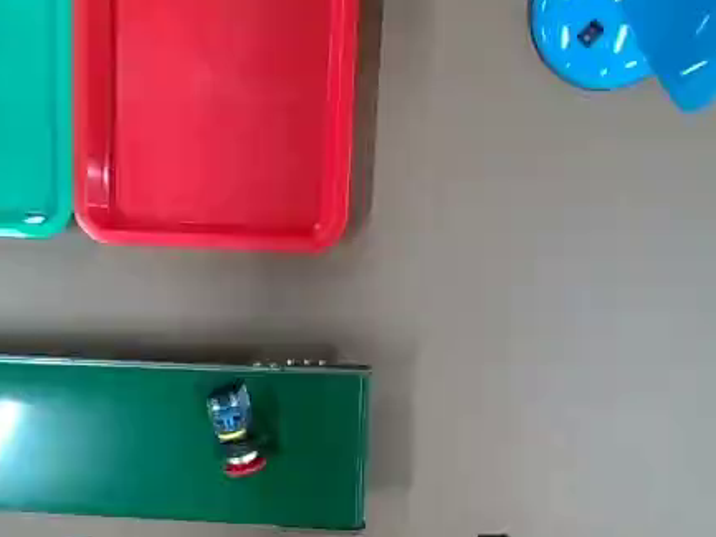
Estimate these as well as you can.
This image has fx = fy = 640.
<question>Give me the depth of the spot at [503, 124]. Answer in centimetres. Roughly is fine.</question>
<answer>64cm</answer>
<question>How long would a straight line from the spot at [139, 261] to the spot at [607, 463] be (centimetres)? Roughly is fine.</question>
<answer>52cm</answer>
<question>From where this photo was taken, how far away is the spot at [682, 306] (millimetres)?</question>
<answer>650mm</answer>
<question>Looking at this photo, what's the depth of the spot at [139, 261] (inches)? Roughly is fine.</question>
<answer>25in</answer>
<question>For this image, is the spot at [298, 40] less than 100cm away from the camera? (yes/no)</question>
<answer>yes</answer>
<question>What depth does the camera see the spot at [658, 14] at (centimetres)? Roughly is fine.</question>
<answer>33cm</answer>
